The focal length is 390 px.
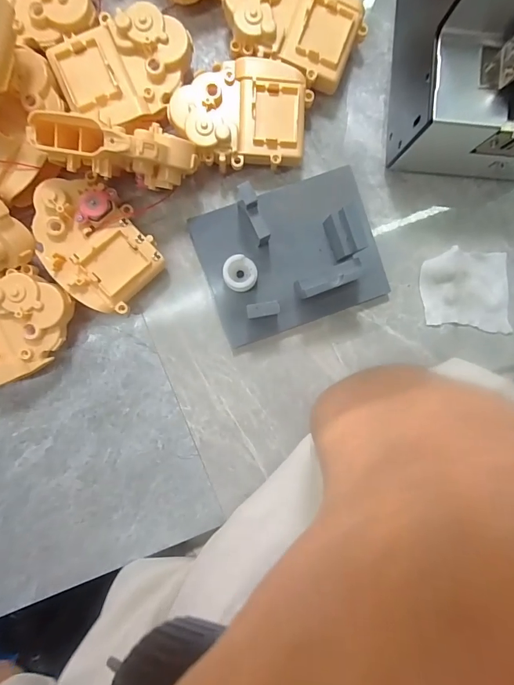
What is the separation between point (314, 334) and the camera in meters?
0.325

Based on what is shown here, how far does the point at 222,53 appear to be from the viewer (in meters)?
0.310

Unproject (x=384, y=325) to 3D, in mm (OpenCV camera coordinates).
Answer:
(109, -15, 327)

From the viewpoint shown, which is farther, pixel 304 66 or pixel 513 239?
pixel 513 239

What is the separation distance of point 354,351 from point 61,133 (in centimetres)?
26.3

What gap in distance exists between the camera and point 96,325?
0.319 metres

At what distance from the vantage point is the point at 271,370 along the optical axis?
0.325 meters

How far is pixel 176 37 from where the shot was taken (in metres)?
0.277

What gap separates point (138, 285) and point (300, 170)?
0.525 ft

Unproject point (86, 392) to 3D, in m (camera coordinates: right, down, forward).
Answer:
(-0.138, 0.040, 0.320)

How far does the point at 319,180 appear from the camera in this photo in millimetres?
315

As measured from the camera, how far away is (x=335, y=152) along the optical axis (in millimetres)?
318

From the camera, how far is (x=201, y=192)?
0.317 meters

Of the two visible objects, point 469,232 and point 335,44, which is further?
point 469,232

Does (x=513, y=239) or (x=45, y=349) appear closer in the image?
(x=45, y=349)

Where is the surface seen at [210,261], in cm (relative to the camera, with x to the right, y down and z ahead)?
(-3.8, -6.6, 31.5)

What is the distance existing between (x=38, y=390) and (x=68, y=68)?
9.48 inches

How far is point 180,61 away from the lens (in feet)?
0.925

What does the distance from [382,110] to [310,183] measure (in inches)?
3.44

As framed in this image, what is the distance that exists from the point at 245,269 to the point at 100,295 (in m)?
0.108

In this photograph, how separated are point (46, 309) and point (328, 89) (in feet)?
0.877
